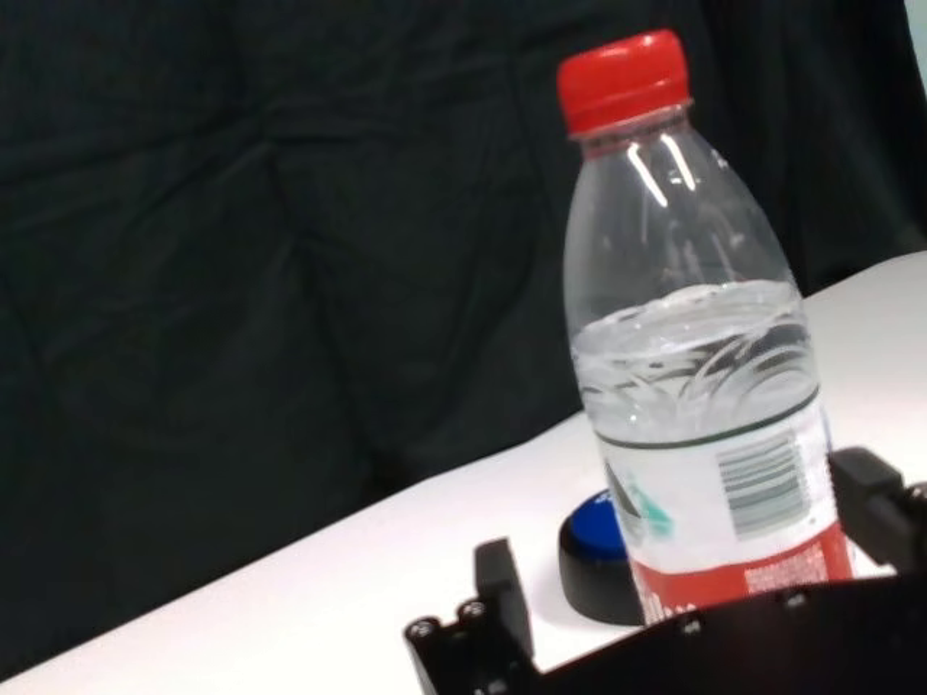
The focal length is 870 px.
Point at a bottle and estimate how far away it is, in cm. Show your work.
Location: (690, 343)
Edges: (571, 345), (798, 294)
Span in pixels = √((798 − 571)² + (345 − 294)²) = 233 px
Actual span ≈ 6.0 cm
Depth = focal length × actual span / span in pixels = 870 × 6.0 / 233 = 22.4 cm
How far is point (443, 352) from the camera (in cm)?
60.9
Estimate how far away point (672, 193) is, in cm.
21.7
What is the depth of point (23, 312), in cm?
47.1
